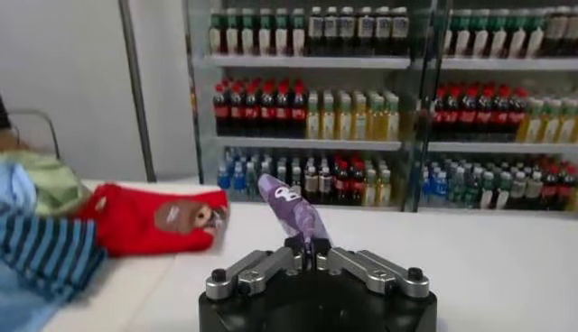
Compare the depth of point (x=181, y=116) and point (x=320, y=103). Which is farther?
point (x=181, y=116)
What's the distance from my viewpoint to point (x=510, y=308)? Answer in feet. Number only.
1.3
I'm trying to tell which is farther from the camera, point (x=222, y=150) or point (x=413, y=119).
point (x=222, y=150)
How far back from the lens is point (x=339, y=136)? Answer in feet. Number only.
4.5
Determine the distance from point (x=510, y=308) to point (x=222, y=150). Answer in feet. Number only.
4.7
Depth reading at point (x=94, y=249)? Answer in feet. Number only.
1.4
